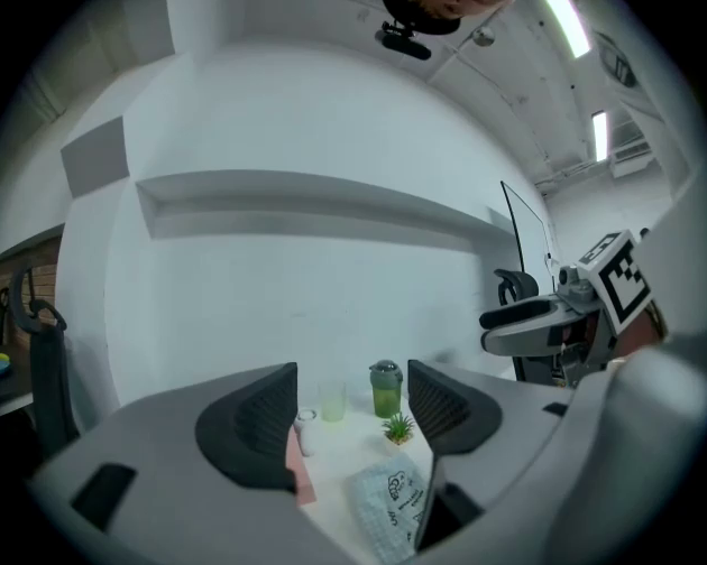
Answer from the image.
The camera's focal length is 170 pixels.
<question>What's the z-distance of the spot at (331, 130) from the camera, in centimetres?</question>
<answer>50.2</answer>
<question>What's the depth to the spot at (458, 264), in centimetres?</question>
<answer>89.4</answer>
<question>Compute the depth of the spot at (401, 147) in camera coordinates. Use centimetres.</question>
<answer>62.1</answer>
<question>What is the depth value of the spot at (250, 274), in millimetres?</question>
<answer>519</answer>
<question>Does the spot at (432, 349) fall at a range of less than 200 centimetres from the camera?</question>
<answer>Yes.</answer>
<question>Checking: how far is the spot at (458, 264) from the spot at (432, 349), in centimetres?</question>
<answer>51.0</answer>
